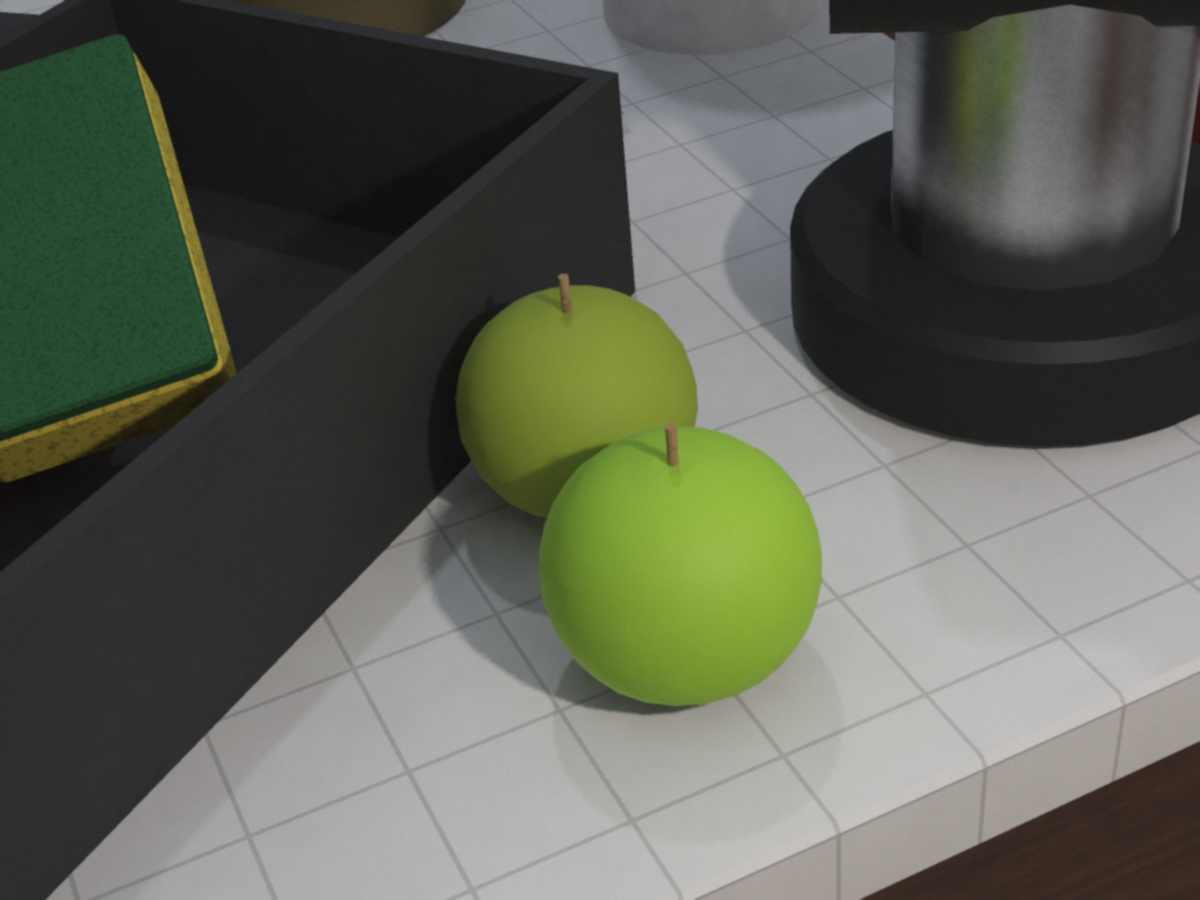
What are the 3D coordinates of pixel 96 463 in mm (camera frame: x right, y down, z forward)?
(-143, 4, 504)

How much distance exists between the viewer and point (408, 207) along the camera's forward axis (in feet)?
1.90

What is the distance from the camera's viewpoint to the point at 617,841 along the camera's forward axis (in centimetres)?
38.6

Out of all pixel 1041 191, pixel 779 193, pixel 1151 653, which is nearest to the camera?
pixel 1151 653

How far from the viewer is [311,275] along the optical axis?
576mm

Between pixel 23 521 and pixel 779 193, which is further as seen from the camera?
pixel 779 193

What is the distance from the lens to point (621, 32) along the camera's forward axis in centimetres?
70.3

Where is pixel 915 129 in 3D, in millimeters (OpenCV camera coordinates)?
(85, -86, 476)

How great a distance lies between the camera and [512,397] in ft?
1.44

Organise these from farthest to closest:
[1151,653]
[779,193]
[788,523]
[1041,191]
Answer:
[779,193] > [1041,191] > [1151,653] > [788,523]

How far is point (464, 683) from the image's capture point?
16.83 inches

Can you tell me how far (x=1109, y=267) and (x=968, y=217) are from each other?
0.04 metres

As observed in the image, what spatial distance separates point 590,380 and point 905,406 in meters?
0.10

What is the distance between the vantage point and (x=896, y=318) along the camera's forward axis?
475mm

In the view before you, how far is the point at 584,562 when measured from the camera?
0.39 m

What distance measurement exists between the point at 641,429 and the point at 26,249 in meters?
0.16

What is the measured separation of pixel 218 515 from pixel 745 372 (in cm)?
17.8

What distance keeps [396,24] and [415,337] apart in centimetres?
29.3

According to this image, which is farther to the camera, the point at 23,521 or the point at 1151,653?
the point at 23,521

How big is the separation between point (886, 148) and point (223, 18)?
0.710ft

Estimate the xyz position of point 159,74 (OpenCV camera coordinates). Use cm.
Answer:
(-15.0, -12.8, 60.5)

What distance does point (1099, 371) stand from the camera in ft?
1.51
